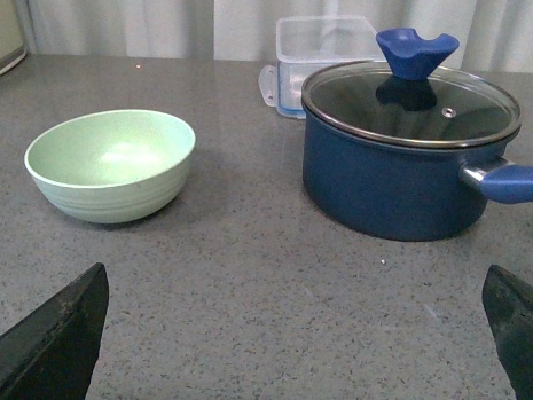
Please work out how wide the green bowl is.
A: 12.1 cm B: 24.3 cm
A
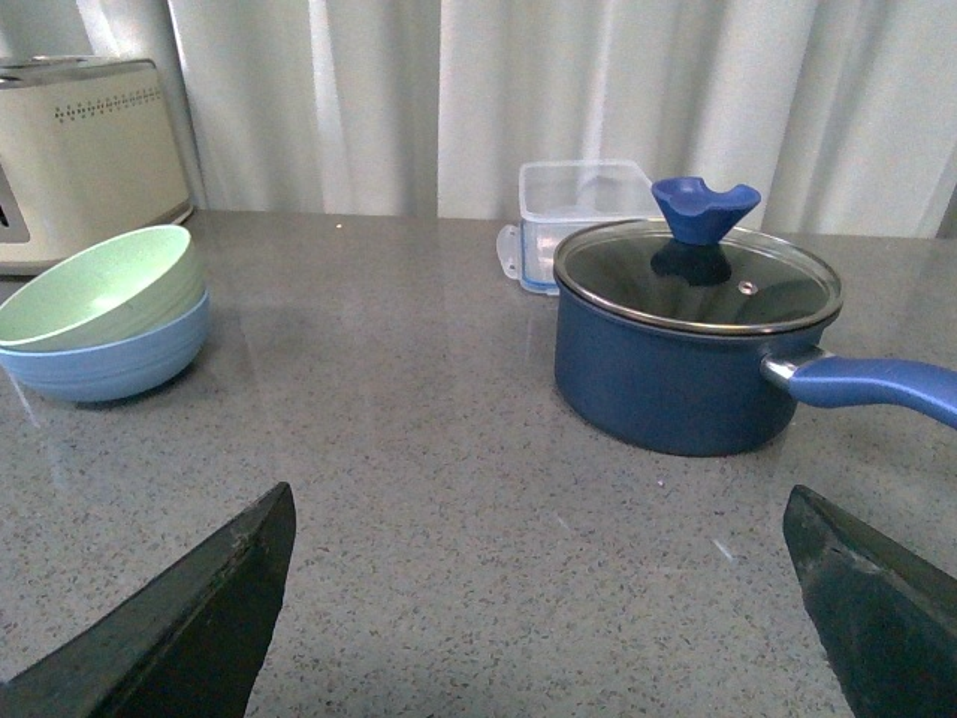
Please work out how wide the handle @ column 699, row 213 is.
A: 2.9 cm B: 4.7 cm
B
